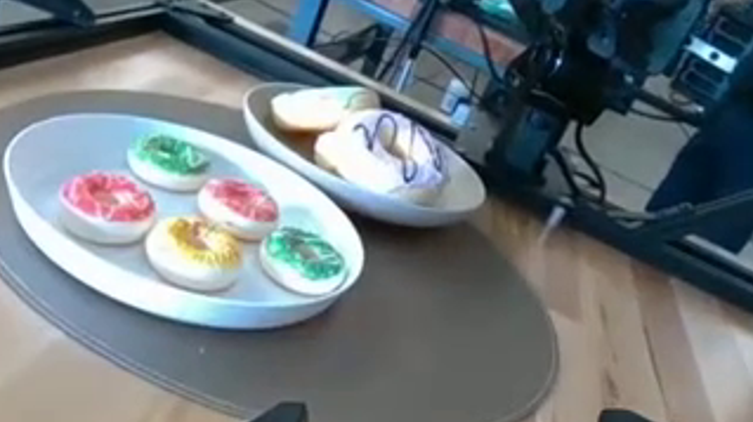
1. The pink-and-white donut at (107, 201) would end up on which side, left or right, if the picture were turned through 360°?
left
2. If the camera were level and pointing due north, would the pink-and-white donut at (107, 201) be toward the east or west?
west
